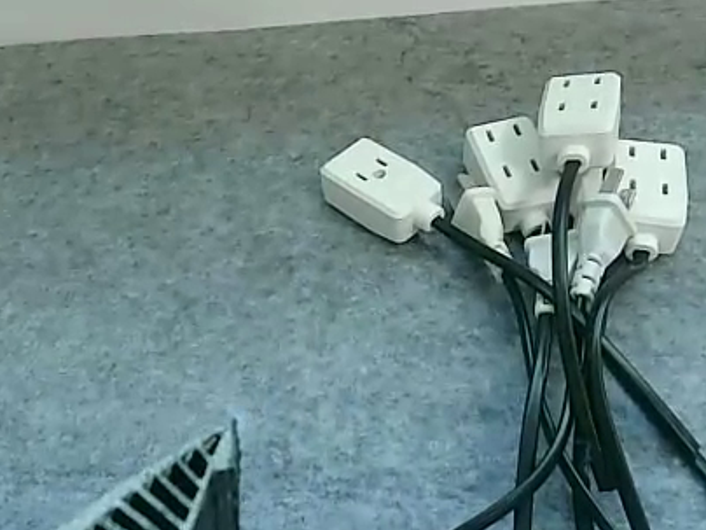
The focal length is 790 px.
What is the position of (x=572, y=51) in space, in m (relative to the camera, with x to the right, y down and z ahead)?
(0.110, -0.107, 0.426)

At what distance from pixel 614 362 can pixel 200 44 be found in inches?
11.65

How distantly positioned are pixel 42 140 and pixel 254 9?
14.2 cm

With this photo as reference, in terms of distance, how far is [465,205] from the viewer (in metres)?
0.328

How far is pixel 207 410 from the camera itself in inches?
11.27

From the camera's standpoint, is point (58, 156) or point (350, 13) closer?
point (58, 156)

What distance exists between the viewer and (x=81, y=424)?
0.285 metres

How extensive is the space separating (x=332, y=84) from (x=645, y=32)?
6.38 inches

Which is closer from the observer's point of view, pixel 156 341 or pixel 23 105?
pixel 156 341

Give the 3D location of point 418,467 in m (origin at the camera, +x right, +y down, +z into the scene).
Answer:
(0.022, 0.068, 0.266)

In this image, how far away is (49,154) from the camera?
1.307 feet

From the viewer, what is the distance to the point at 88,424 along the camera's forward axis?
0.934ft

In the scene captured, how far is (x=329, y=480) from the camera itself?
26.4 cm

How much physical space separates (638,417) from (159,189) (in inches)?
9.04

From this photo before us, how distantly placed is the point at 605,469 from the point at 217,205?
202 millimetres

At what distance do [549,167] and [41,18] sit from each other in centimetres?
31.2

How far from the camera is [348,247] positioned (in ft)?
1.115

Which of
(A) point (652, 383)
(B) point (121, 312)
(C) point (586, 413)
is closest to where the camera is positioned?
(C) point (586, 413)

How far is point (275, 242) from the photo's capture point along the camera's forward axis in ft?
1.129

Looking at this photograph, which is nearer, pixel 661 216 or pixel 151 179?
pixel 661 216

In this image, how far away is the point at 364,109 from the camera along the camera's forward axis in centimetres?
40.6

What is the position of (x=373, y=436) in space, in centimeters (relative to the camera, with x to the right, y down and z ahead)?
(0.7, 6.0, 27.5)

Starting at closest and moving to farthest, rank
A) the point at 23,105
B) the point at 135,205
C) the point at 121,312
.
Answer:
1. the point at 121,312
2. the point at 135,205
3. the point at 23,105
